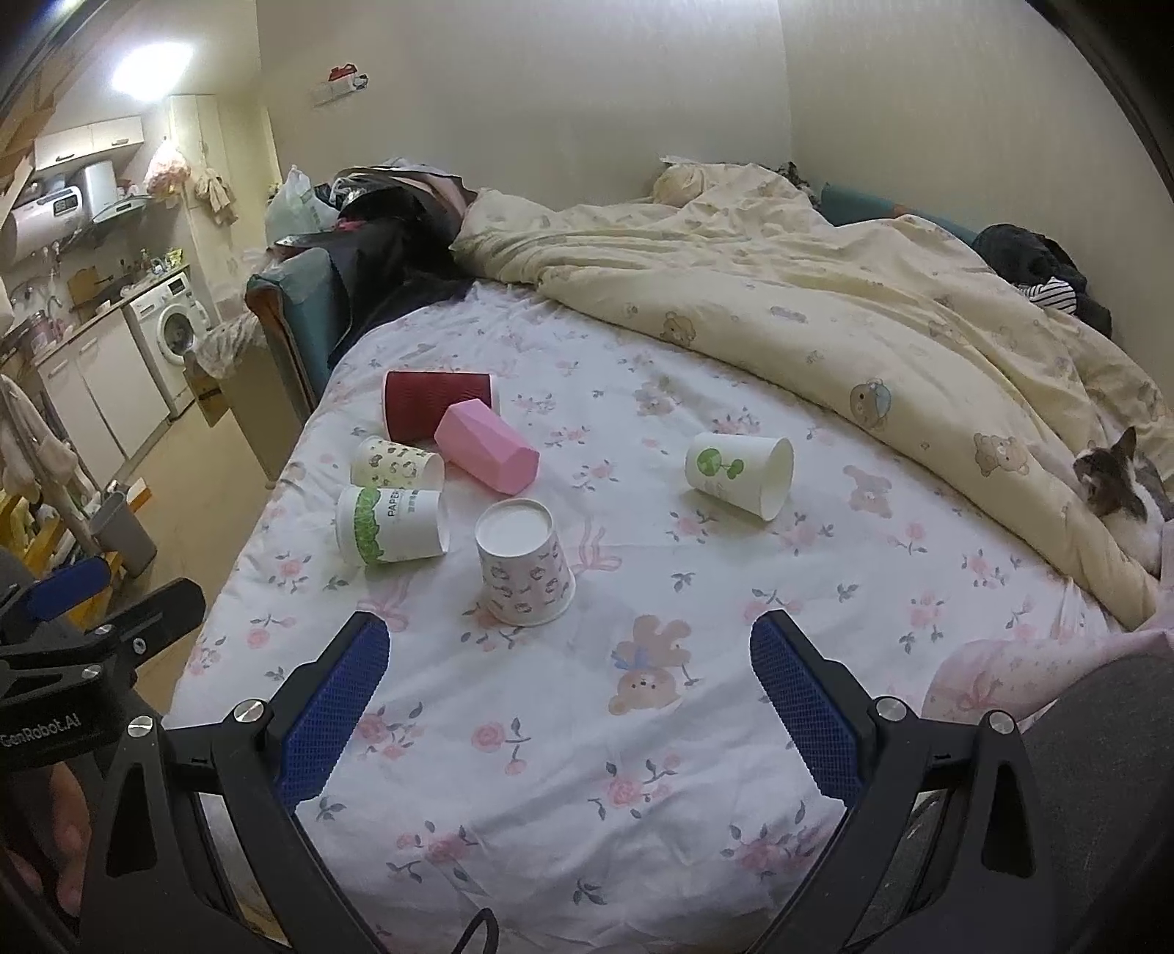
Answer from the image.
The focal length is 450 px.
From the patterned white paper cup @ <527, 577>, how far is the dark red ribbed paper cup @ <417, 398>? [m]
0.262 metres
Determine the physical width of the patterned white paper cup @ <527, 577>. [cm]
5.5 centimetres
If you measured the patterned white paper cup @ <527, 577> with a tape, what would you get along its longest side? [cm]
9.1 centimetres
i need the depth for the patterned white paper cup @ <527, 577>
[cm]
28.7 centimetres
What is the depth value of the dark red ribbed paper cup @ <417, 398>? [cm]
45.3 centimetres
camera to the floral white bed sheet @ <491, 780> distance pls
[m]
0.216 metres
